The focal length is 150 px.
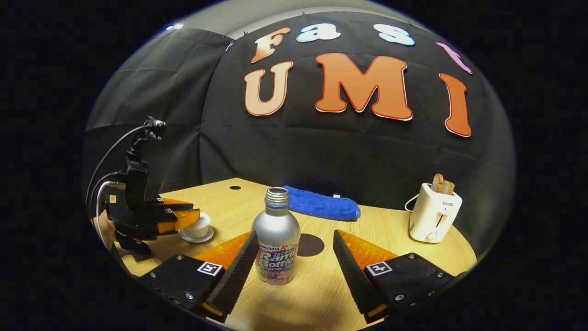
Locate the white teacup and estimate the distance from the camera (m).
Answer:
[198,227], 0.220 m

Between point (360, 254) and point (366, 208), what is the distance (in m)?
0.45

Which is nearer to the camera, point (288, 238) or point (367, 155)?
point (288, 238)

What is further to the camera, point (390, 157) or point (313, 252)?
point (390, 157)

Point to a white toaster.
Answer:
[434,213]

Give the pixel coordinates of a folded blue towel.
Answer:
(322, 206)

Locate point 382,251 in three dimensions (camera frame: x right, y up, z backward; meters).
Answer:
(0.071, -0.076, -0.086)

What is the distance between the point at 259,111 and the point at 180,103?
0.54 metres

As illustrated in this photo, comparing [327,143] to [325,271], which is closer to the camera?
[325,271]

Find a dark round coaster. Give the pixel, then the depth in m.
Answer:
[313,244], 0.286 m

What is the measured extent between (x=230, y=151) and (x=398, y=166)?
0.76 meters

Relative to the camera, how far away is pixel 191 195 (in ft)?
1.51

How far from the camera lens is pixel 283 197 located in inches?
5.68

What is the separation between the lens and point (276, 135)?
57.9cm

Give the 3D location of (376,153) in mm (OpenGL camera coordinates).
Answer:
(263, 56, -422)

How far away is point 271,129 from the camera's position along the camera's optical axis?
584 mm

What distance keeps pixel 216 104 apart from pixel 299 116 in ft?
1.84

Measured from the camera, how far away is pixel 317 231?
1.120 ft

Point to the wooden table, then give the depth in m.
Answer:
(390,229), 0.326 m

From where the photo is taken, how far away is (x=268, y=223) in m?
0.14

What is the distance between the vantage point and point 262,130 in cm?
60.8

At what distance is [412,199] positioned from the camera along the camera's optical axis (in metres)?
0.40

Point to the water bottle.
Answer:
(276, 238)
